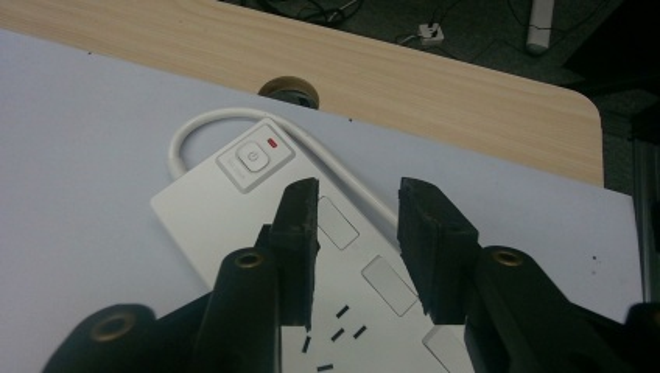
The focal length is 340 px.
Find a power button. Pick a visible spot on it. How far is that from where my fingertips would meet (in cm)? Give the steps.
Where the fingertips would meet: pixel (356, 205), depth ≈ 11.2 cm
Power button: pixel (252, 156), depth ≈ 19.3 cm
Ahead = object depth - fingertip depth = 19.3 - 11.2 = 8.1 cm
Right of the fingertips ≈ -5.2 cm
Down from the fingertips ≈ -2.4 cm
Distance = √(ahead² + right² + down²) = √(8.1² + (-5.2)² + (-2.4)²) = 9.9 cm
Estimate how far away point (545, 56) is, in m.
1.050
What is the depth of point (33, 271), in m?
0.192
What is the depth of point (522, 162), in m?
0.257
